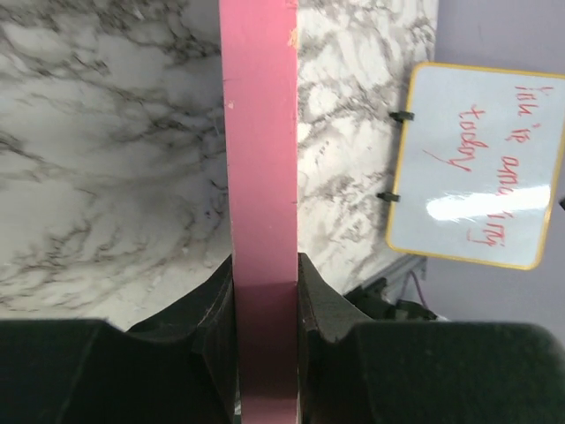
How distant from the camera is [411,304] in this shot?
23.39 inches

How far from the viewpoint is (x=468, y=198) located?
0.63 metres

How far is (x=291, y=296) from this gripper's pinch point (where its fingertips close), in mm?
41

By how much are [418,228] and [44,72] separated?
599mm

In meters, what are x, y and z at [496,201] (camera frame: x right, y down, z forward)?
(0.386, -0.026, 0.627)

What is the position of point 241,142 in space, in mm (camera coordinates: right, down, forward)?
(-12, -21, 97)

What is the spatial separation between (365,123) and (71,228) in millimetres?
462

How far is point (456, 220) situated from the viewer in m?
0.64

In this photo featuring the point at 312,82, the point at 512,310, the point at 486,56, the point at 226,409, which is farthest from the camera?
the point at 512,310

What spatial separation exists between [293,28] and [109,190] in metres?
0.26

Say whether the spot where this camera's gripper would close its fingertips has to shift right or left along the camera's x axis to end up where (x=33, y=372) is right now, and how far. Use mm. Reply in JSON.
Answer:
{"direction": "left", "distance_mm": 16}

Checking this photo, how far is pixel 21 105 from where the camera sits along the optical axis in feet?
0.81

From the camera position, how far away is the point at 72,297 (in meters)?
0.29

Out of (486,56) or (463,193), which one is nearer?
(463,193)

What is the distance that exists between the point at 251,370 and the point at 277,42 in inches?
3.99

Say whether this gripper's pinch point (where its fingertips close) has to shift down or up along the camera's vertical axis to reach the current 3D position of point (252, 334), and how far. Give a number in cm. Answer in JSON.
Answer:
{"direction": "down", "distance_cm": 1.9}

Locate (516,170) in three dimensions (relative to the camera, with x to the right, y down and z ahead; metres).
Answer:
(0.416, -0.081, 0.616)

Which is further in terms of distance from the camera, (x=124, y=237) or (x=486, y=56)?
(x=486, y=56)

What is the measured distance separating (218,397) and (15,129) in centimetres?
26.3

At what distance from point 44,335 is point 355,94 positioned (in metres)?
0.57

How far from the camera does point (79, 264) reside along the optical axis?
0.965 feet

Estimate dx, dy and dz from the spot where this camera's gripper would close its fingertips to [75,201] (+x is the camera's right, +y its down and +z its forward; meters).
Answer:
(-0.167, -0.031, 0.135)

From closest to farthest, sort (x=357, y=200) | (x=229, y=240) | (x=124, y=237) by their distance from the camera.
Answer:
(x=124, y=237)
(x=229, y=240)
(x=357, y=200)

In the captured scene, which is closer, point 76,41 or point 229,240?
point 76,41

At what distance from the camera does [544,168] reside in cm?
60.8

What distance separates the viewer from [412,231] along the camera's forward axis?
2.145 feet

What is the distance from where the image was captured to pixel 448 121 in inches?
24.62
